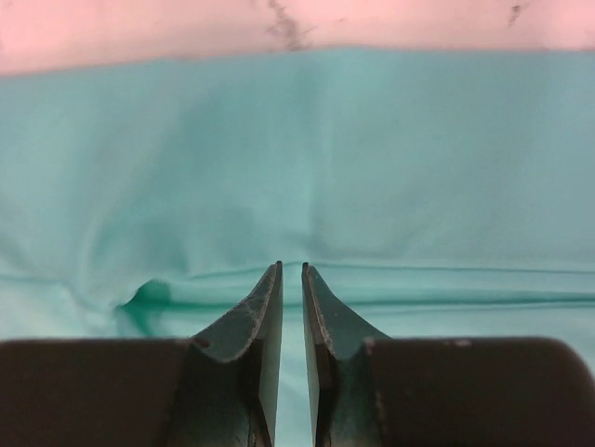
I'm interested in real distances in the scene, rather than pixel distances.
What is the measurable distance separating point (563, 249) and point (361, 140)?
126 mm

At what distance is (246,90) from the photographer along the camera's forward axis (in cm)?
18.4

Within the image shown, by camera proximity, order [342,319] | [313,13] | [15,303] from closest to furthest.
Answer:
[342,319] < [313,13] < [15,303]

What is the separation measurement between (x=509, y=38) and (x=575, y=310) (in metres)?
0.151

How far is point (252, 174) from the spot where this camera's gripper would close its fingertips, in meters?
0.067

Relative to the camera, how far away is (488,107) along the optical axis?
0.182 meters

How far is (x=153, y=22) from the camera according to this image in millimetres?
179

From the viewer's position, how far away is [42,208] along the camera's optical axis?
0.189m

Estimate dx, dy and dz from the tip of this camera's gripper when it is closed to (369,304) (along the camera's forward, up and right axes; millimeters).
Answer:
(55, -24, 43)

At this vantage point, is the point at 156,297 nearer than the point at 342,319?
No

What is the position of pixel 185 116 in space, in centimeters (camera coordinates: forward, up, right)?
(18.7, 5.5, -5.7)

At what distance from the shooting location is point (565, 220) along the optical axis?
19.2 cm

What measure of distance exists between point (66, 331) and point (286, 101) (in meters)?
0.170

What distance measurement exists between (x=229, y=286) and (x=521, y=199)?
0.160 m

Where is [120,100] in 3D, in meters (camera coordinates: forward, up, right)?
(0.186, 0.064, -0.090)

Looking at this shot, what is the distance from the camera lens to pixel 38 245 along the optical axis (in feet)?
0.609

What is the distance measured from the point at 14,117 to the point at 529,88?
0.265 meters

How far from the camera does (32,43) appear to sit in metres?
0.182

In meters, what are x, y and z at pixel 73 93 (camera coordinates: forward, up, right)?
(0.186, 0.067, -0.115)

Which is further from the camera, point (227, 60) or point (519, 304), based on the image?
point (519, 304)

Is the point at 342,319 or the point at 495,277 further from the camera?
the point at 495,277

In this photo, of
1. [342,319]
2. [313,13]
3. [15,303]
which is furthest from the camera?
[15,303]

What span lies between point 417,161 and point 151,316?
164 millimetres

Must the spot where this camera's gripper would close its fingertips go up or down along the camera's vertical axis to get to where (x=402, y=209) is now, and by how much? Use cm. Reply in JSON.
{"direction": "up", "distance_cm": 2.9}

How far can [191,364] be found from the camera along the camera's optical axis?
38 millimetres

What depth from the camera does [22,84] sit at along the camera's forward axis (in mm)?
185

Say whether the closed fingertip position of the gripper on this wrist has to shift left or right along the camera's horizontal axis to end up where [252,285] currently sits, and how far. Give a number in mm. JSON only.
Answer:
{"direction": "left", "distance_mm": 21}
